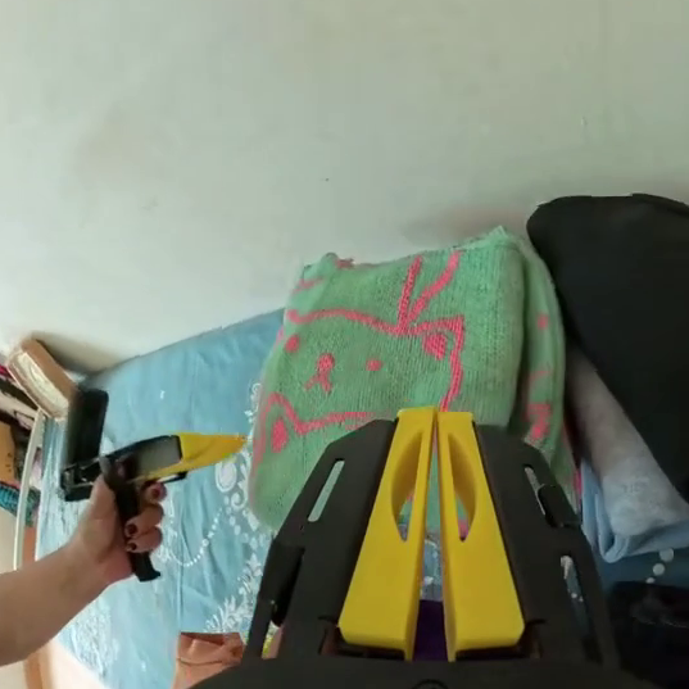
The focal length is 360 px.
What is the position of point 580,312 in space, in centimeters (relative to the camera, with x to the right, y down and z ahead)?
(15.2, -2.7, 20.3)

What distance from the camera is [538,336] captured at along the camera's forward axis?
0.666 feet

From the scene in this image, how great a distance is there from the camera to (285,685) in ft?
0.128

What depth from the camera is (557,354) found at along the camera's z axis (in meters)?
0.195

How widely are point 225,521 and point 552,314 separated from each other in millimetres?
592

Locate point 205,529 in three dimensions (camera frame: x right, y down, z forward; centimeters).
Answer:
(-26.6, 31.4, 58.2)

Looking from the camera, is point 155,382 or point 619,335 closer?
point 619,335

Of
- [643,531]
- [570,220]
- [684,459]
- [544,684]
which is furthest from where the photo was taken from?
[570,220]

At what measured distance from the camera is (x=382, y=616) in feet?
0.175

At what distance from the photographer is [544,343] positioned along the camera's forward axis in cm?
19.9

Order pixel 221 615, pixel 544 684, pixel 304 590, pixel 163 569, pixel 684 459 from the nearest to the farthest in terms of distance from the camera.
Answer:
pixel 544 684 < pixel 304 590 < pixel 684 459 < pixel 221 615 < pixel 163 569

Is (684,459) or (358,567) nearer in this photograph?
(358,567)

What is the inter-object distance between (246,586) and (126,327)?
647 millimetres

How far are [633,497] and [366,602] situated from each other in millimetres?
200

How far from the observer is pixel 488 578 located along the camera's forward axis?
56mm

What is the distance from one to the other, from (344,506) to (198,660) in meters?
0.356

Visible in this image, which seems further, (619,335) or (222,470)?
(222,470)

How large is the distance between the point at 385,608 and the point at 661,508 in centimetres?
21.0

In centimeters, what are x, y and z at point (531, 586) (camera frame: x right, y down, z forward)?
(3.4, 4.6, 5.2)

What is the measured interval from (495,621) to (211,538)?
649mm

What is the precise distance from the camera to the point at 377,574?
2.43 inches

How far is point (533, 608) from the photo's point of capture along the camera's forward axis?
1.86 inches

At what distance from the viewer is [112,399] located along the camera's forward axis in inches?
38.76
